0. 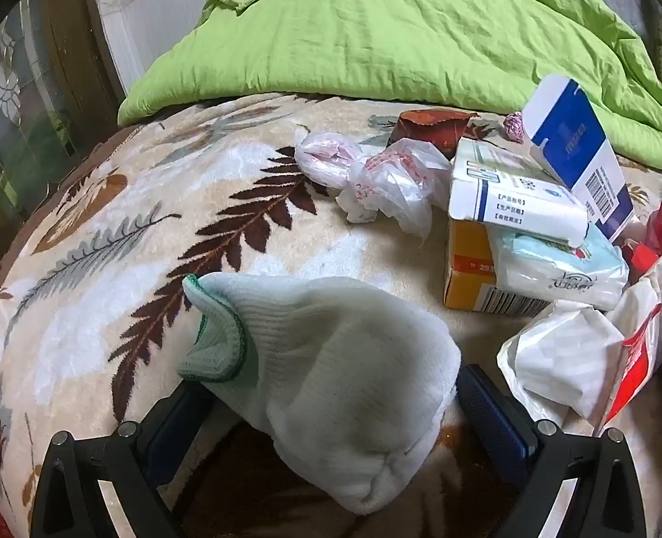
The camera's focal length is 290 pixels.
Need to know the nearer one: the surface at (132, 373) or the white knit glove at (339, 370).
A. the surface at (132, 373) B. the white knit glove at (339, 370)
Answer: B
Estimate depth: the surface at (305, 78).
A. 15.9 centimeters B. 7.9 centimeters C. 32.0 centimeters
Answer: C
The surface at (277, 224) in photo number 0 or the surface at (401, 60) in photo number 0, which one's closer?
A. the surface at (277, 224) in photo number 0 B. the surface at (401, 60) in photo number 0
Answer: A
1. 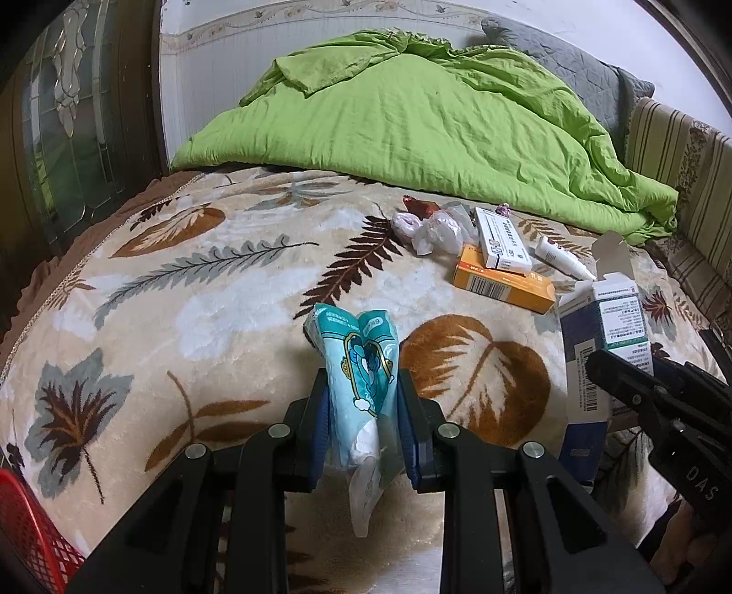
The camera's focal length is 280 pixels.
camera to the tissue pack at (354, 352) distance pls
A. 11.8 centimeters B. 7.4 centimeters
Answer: A
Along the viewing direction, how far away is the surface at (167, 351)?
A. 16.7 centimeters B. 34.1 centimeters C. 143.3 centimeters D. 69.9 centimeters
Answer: A
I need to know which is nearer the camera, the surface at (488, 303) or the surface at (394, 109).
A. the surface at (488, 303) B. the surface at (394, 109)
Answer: A
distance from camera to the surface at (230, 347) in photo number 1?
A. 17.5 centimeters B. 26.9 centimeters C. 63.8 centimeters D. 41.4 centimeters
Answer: A
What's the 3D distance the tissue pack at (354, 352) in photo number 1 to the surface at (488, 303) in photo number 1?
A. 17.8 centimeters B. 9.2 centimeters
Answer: A
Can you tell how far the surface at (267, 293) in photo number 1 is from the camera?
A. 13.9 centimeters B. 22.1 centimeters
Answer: B
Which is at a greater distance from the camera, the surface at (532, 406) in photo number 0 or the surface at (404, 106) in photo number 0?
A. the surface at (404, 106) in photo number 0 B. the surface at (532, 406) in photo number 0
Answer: A
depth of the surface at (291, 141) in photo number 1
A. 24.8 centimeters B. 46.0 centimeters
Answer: B
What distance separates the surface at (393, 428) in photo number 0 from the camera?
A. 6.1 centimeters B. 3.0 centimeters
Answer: A
